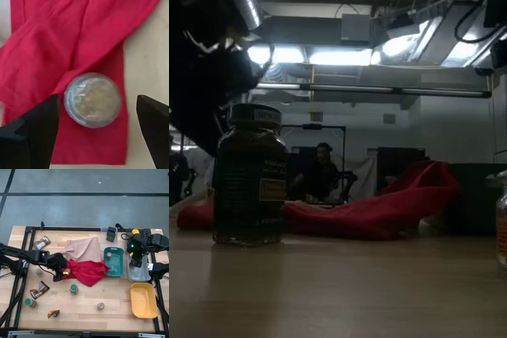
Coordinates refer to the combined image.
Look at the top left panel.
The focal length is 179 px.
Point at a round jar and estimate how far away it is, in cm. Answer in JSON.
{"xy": [93, 99], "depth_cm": 12.4}
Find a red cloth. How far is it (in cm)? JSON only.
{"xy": [76, 37], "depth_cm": 18.1}
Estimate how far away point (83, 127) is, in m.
0.154
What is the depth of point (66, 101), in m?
0.132
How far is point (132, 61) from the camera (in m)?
0.191
